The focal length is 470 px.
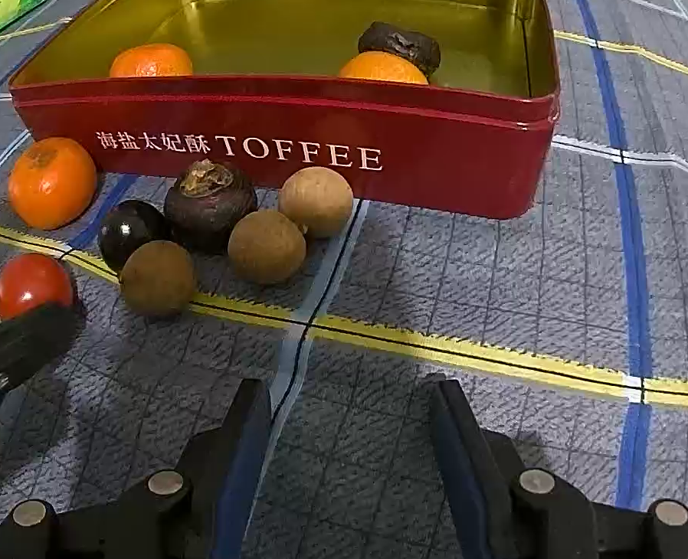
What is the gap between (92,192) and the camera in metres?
0.177

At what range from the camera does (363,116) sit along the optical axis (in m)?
0.139

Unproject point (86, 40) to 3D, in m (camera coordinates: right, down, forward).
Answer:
(-0.144, -0.133, 0.210)

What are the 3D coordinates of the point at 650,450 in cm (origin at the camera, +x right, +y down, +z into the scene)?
(9.1, 5.1, 11.2)

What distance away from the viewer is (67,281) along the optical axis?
0.148 m

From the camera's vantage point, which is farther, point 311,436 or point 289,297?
point 289,297

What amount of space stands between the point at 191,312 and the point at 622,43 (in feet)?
0.948

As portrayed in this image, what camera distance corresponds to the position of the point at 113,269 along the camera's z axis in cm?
15.7

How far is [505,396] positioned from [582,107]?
0.498 ft

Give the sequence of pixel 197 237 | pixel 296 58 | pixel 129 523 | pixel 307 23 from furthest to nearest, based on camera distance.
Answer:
pixel 307 23 > pixel 296 58 > pixel 197 237 > pixel 129 523

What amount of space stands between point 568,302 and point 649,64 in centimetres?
19.3

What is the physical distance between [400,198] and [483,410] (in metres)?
0.080

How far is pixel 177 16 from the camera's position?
0.278 m

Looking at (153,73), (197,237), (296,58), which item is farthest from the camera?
(296,58)

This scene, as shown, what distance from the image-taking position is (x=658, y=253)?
0.148m

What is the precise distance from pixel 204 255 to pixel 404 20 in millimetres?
187

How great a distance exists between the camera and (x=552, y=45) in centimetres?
13.9

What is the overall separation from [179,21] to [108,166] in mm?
152

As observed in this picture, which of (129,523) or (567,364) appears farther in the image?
(567,364)

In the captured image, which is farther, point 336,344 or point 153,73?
point 153,73

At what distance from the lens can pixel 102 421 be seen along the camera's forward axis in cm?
13.0

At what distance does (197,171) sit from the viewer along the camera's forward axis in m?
0.156

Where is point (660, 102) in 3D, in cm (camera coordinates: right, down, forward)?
(17.0, -9.4, 19.8)
